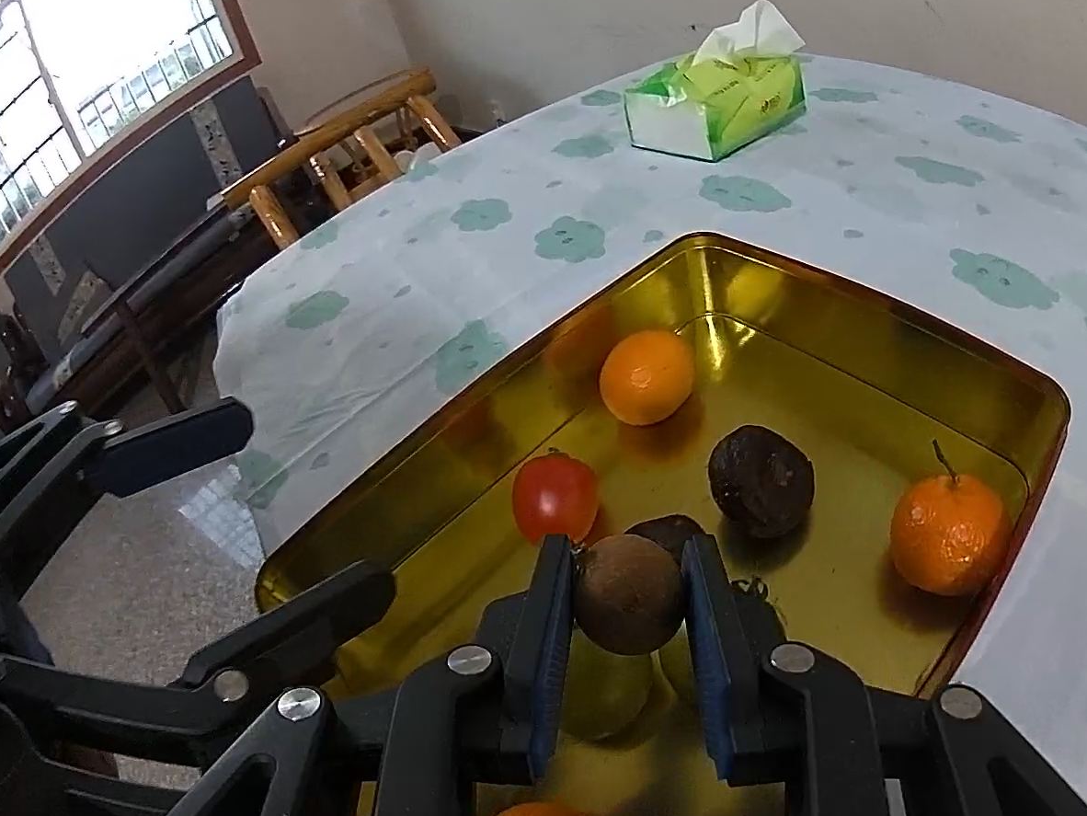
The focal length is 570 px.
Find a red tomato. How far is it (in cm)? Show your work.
Pixel: (554, 489)
Edges: (512, 498), (598, 498)
Size in pixels = 598 - 512 = 86 px
Real size ~ 3.0 cm
Distance = focal length * real size / size in pixels = 570 * 3.0 / 86 = 19.9 cm
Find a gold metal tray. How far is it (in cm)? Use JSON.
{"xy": [851, 373], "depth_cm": 22.3}
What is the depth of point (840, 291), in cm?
20.0
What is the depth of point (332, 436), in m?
0.274
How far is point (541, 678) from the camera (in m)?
0.076
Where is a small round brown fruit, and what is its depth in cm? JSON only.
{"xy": [626, 593], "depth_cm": 10.5}
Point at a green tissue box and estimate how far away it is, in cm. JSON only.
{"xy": [703, 111], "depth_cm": 36.8}
